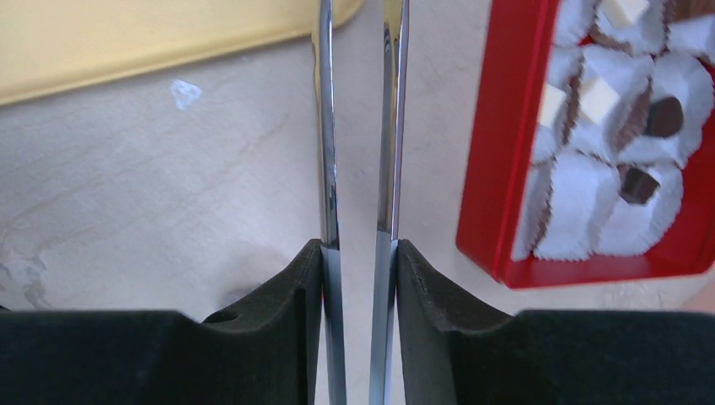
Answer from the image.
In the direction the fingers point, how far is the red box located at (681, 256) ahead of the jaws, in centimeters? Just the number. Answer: 8.0
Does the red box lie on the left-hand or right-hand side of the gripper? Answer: right
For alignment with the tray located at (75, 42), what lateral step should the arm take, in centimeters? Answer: left by 15.6
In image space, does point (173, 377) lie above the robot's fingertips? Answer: no
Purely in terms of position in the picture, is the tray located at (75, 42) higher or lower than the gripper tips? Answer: higher
